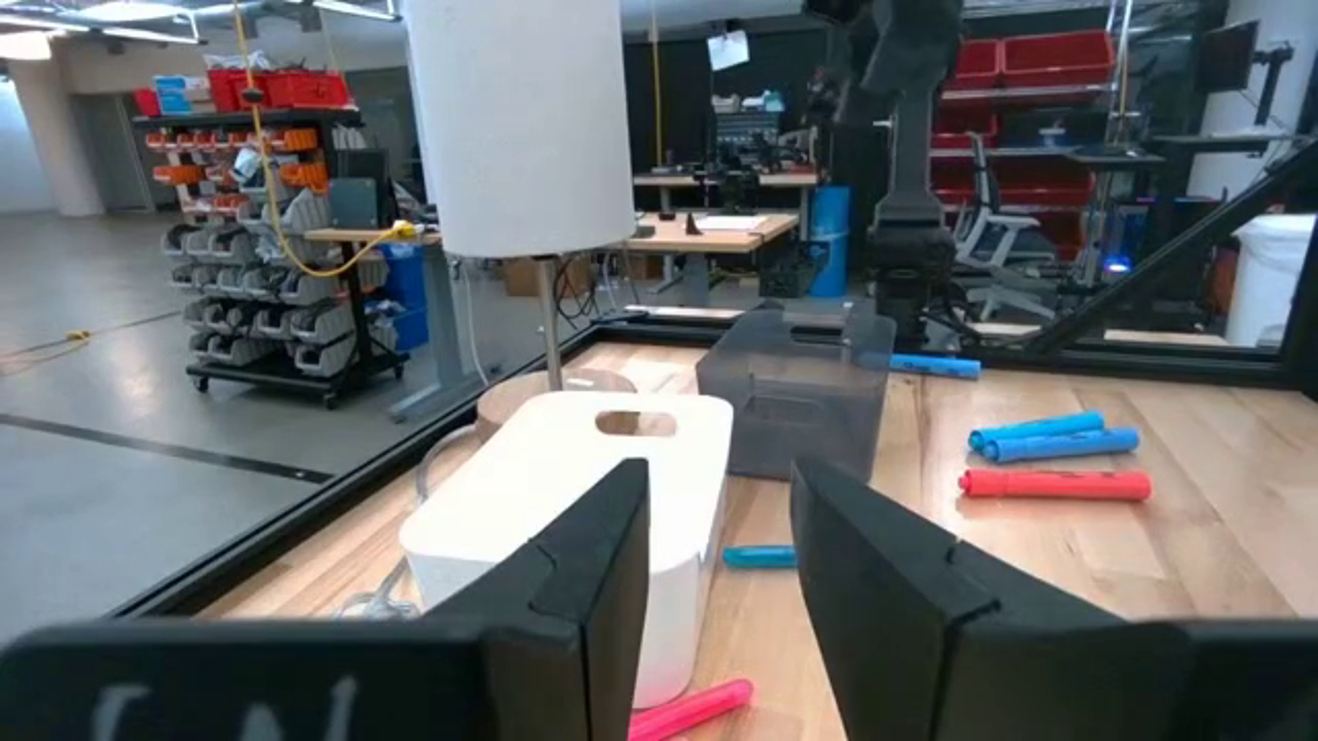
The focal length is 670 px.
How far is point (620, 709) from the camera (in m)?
0.079
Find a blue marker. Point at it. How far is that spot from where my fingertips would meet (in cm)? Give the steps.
Where the fingertips would meet: pixel (726, 493), depth ≈ 11.0 cm
Blue marker: pixel (1104, 441), depth ≈ 51.3 cm
Forward = object depth − fingertip depth = 51.3 − 11.0 = 40.3 cm
Right of the fingertips ≈ 33.2 cm
Down from the fingertips ≈ 3.1 cm
Distance = √(forward² + right² + down²) = √(40.3² + 33.2² + 3.1²) = 52.3 cm
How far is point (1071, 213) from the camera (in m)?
3.756
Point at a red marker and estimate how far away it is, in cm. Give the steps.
Location: (1063, 484)
Opposite edges: (958, 483), (1150, 486)
Size in pixels = √((1150 − 958)² + (486 − 483)²) = 192 px
True size ≈ 12.3 cm
Depth = focal length × true size ÷ size in pixels = 670 × 12.3 ÷ 192 = 42.9 cm
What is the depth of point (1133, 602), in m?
0.358
